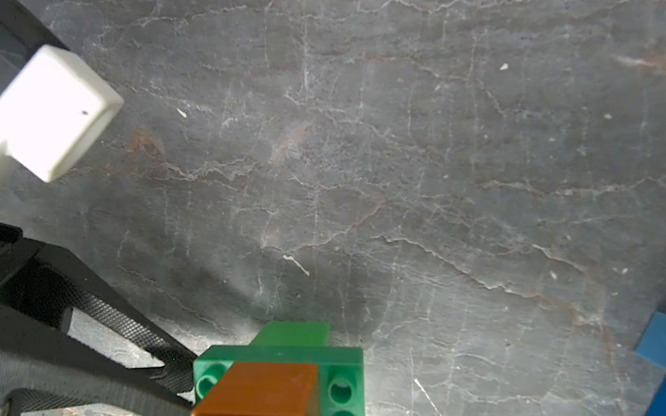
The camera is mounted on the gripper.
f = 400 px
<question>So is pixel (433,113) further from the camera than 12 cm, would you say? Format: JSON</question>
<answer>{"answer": true}</answer>
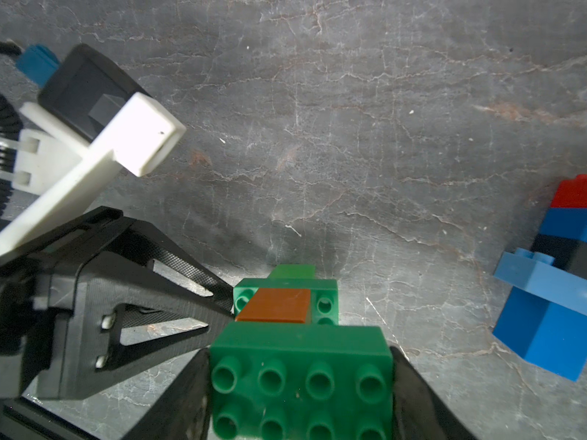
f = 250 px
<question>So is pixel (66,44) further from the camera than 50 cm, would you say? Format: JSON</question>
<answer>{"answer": false}</answer>
